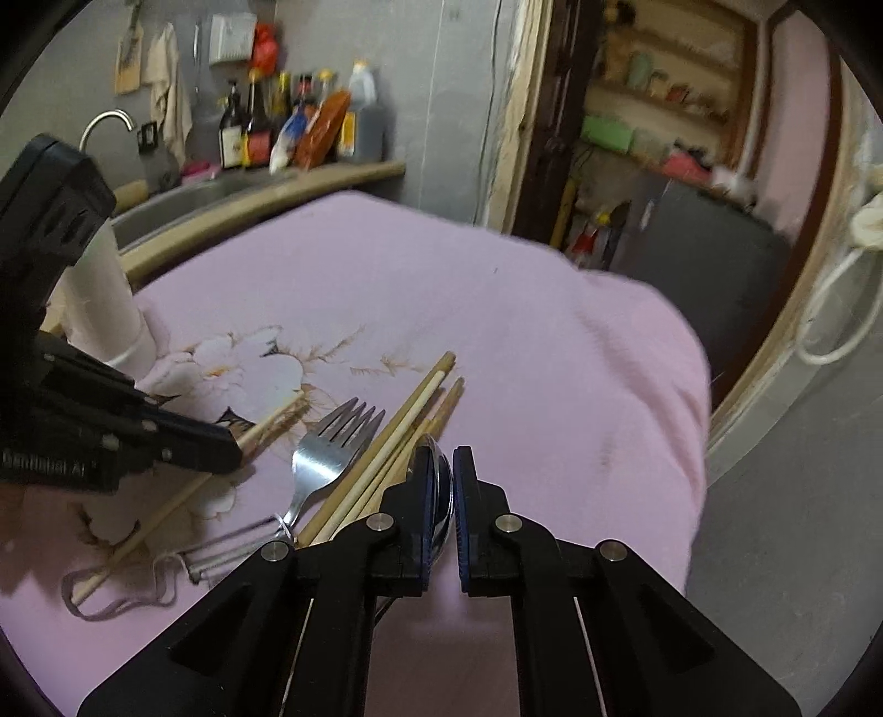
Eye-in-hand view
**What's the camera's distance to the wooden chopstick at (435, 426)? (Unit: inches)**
6.7

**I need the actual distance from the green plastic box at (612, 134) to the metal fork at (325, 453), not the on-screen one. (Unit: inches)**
71.6

